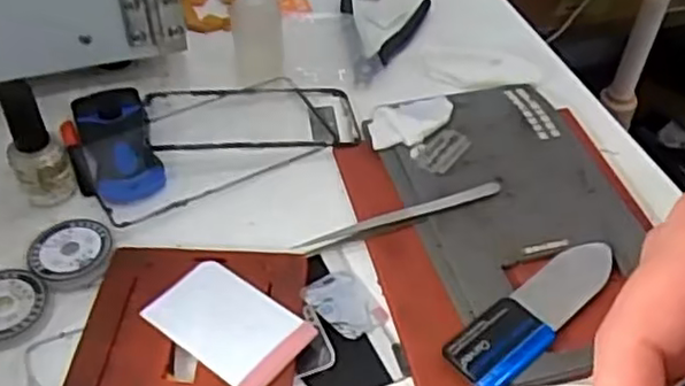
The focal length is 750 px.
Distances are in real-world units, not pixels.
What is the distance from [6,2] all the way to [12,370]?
234 millimetres

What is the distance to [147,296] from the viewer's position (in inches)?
15.87

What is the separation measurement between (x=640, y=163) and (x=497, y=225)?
124mm

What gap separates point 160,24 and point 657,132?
1.129 metres

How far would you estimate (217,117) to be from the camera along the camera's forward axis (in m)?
0.517

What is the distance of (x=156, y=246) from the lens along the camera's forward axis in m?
0.435

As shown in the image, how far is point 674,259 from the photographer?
7.84 inches

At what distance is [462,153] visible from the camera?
482 mm

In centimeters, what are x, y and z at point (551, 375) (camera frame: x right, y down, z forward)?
(10.4, 9.1, 37.6)

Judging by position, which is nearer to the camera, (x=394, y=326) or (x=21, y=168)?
(x=394, y=326)

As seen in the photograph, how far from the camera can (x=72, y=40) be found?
502 mm

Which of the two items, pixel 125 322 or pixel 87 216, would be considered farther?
pixel 87 216

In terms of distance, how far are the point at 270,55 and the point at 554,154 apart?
207 millimetres

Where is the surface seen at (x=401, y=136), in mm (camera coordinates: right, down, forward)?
(38, -37, 487)

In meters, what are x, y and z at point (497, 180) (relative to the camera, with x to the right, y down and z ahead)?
(0.096, -0.008, 0.466)

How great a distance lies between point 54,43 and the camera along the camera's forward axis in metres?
0.498

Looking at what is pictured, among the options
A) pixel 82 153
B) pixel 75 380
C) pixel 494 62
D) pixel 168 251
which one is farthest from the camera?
pixel 494 62

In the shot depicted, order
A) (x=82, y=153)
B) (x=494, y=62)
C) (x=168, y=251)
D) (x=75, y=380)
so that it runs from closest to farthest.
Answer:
(x=75, y=380) → (x=168, y=251) → (x=82, y=153) → (x=494, y=62)

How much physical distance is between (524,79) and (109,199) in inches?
11.75

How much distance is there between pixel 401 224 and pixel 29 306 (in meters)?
0.208

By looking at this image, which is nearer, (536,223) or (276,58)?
(536,223)

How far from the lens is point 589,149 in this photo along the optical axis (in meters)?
0.492

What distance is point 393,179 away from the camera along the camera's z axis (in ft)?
1.548
